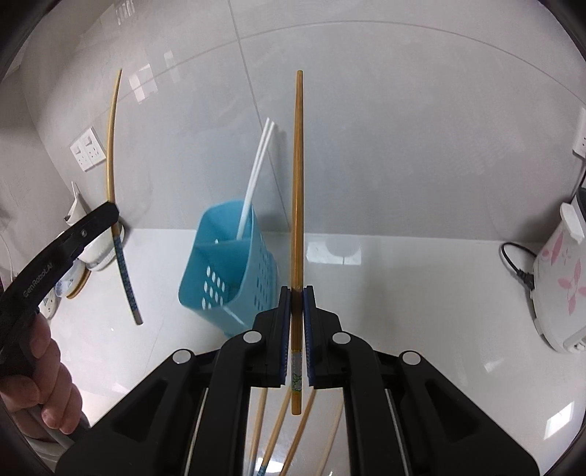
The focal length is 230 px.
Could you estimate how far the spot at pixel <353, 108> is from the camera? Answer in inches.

9.2in

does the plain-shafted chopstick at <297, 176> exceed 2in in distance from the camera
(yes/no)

yes

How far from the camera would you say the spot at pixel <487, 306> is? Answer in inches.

10.2in

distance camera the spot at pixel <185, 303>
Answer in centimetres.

21.8cm

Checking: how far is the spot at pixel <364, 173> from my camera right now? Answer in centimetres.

30.1cm

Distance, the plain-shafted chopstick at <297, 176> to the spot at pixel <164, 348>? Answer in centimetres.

36.9cm

